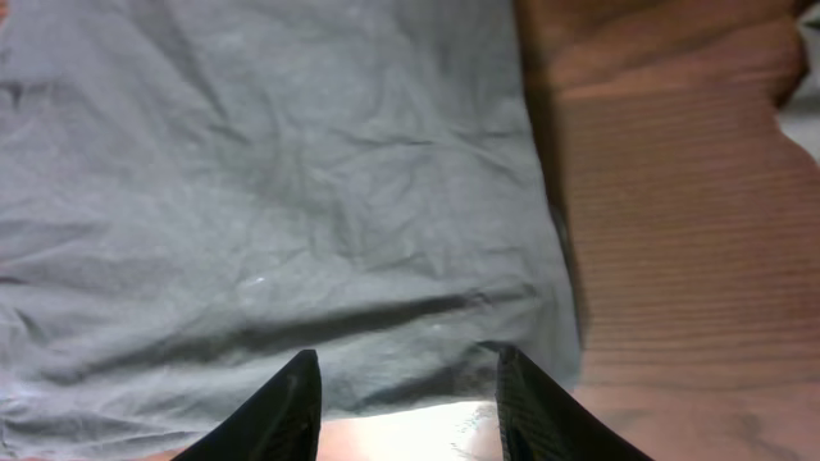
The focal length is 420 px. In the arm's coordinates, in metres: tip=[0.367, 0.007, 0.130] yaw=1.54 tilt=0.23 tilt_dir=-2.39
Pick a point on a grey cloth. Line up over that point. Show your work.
Grey cloth: pixel (274, 200)
Where the gripper would land: (450, 224)
Offset right in the picture ≈ -0.104 m
Offset up in the picture ≈ 0.010 m
Picture right, in the arm's axes = (cos(yaw), sin(yaw)) = (cos(1.54), sin(1.54)) = (0.031, 1.000)
Picture up, in the arm's axes = (-sin(yaw), cos(yaw)) = (-1.000, 0.031)
Move = offset right × picture right + offset up × picture up = -0.104 × (0.031, 1.000) + 0.010 × (-1.000, 0.031) = (-0.013, -0.104) m
Goal = tip + move = (0.367, 0.007) + (-0.013, -0.104) = (0.354, -0.097) m
Distance to move = √((-0.013)² + (-0.104)²) = 0.105 m
Lined up to begin with (within 0.02 m)? 0.105 ≥ 0.02, so no
